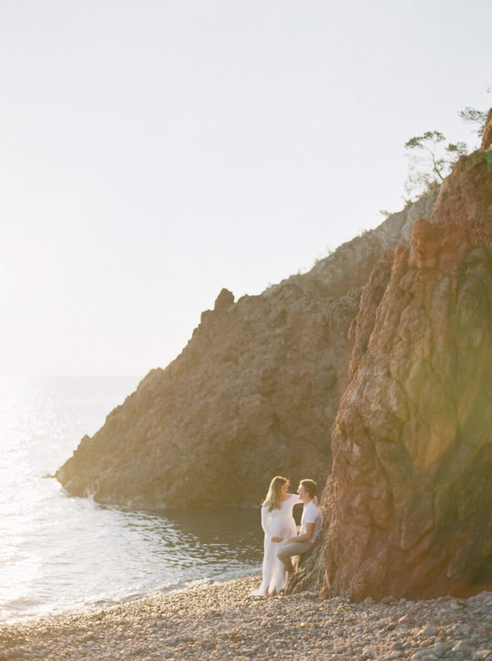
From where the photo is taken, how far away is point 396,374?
41.0ft

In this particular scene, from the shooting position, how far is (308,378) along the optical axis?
33531mm

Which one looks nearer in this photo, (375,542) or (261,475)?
(375,542)

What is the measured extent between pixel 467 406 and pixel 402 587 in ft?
11.0

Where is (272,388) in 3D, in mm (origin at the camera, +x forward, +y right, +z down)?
(34250, 1321, 2918)

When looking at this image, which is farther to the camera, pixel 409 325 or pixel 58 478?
pixel 58 478

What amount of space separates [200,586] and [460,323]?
12.1 metres

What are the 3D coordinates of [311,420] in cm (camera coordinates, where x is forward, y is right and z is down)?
(3325, 321, 442)

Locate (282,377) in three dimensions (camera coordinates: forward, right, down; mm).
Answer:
(34281, 1844, 2399)

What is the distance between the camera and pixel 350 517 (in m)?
12.8

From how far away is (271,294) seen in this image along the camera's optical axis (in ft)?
125

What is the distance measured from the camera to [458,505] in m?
11.7

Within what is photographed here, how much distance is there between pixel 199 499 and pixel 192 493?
424 millimetres

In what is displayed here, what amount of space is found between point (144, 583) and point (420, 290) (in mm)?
13572

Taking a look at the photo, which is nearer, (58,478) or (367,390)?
(367,390)

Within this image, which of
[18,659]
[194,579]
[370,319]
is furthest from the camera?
[194,579]

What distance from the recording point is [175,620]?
1366 centimetres

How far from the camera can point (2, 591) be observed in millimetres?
20734

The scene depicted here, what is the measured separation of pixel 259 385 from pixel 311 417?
125 inches

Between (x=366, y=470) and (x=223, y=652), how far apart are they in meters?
4.12

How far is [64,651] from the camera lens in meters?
12.0

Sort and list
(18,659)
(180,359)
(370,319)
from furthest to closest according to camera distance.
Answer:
(180,359) > (370,319) > (18,659)

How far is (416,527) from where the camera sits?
1181 cm
